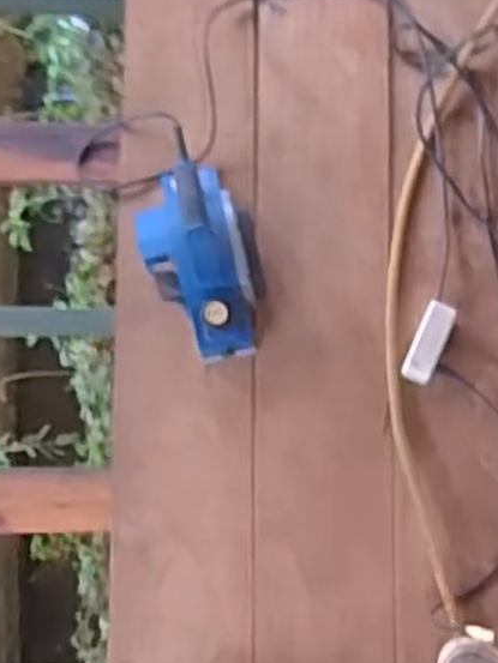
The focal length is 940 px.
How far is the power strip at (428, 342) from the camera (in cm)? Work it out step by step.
Edges: (447, 303), (412, 384)
Actual span ≈ 12.3 cm
Apparent span = √((447 − 412)² + (384 − 303)²) = 88 px
Depth = focal length × actual span ÷ apparent span = 940 × 12.3 ÷ 88 = 131.4 cm
